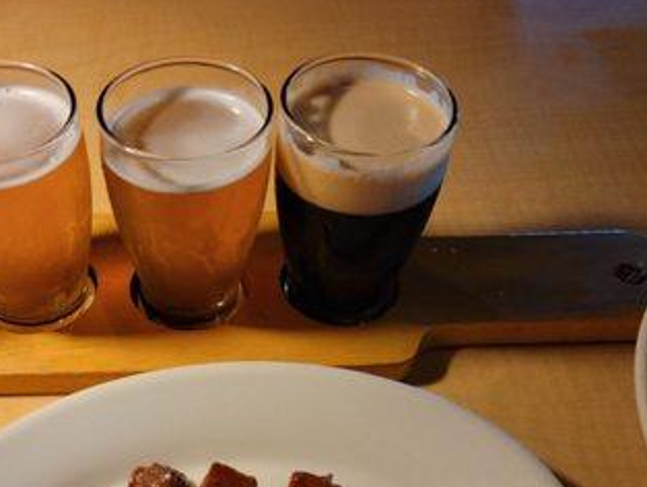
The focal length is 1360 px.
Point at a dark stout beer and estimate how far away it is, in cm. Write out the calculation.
Position in the image: (357, 180)
Edges: (330, 322), (380, 58)
Apparent size = sqrt((380 - 330)**2 + (322 - 58)**2) = 269 px
Actual size ~ 10.8 cm
Distance from the camera = focal length * actual size / apparent size = 1360 * 10.8 / 269 = 54.6 cm
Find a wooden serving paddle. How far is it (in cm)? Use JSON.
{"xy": [260, 327], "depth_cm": 58.8}
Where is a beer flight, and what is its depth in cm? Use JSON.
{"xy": [38, 184], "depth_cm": 53.5}
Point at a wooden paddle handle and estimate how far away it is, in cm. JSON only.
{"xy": [532, 287], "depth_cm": 59.1}
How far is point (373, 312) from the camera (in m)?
0.59
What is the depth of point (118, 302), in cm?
59.8
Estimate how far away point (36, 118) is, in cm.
55.0
